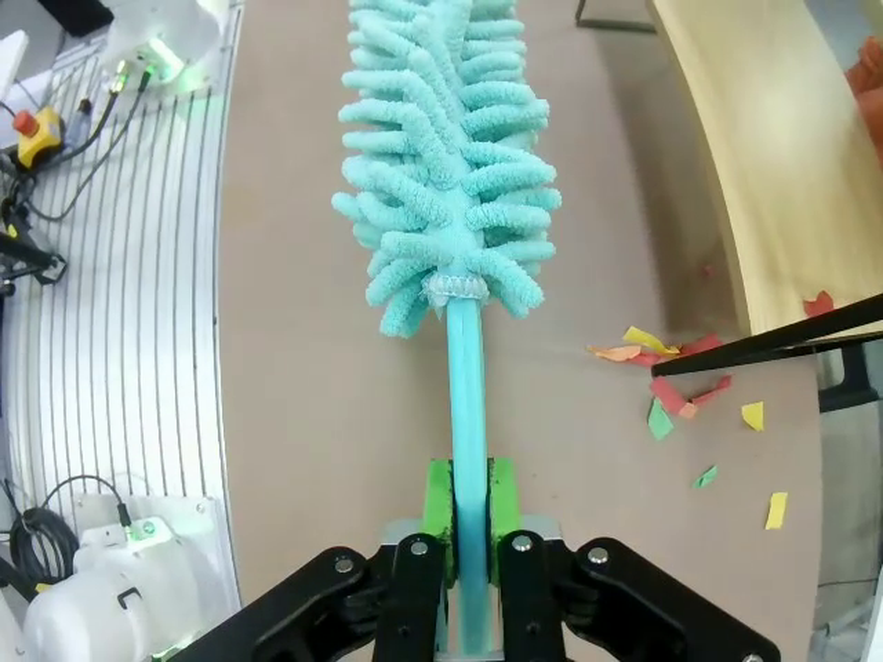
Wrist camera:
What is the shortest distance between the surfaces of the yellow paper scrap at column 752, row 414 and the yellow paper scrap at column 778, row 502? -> 7 cm
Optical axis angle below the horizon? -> 81 degrees
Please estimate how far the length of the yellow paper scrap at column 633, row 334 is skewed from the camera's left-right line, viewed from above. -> 25 degrees
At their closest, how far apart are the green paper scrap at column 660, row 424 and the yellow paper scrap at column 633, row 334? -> 4 cm
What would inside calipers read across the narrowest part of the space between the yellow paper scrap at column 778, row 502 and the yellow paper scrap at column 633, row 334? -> 19 cm
